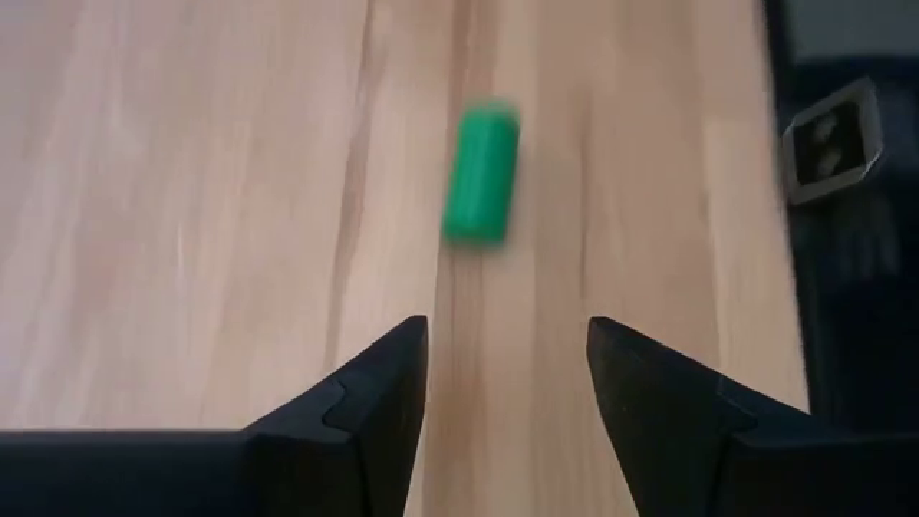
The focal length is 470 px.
(1) Calculate the gripper-frame translation, excluding approach, that aligns the gripper with the green cylinder located at 481,193. Give it in m.
Solution: Shift it 0.002 m left and 0.013 m up.
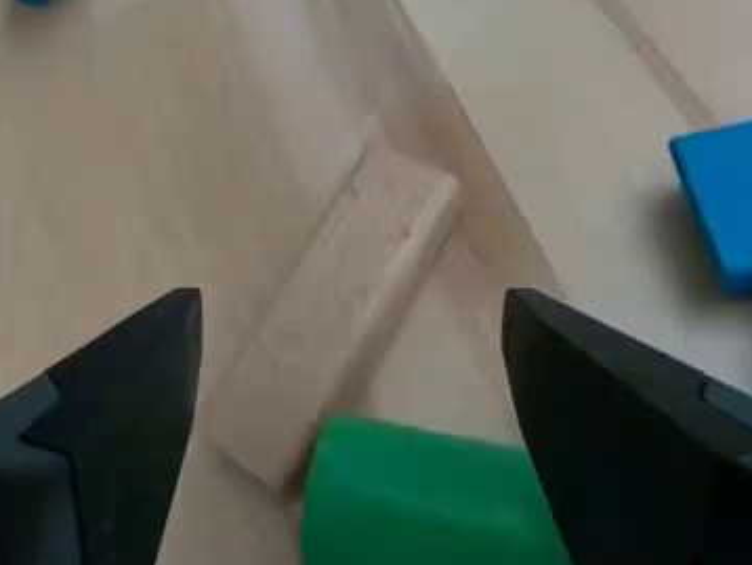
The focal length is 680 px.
(2) Calculate the gripper-frame translation, excluding approach, that aligns the gripper with the green wooden cylinder block located at 421,490. Give it in m.
Solution: Shift it 0.011 m right and 0.030 m down.
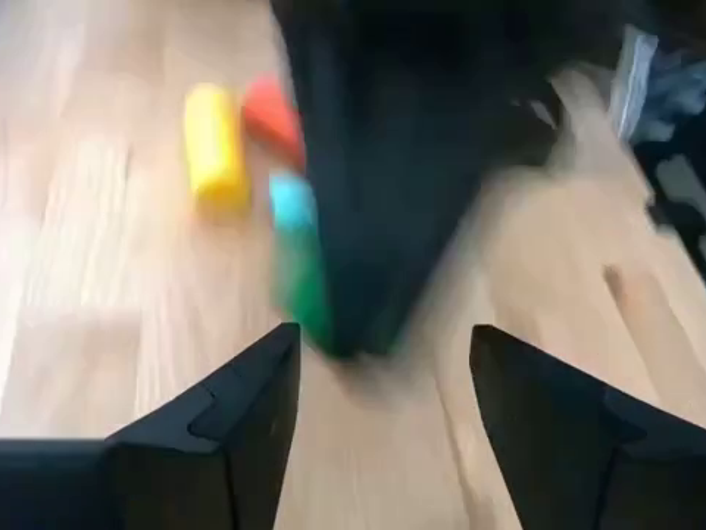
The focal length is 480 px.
(3) Calculate the gripper-frame translation, excluding approach, that aligns the gripper with the yellow cylinder located at 215,140. Give it in m.
Solution: Shift it 0.077 m left and 0.034 m up.
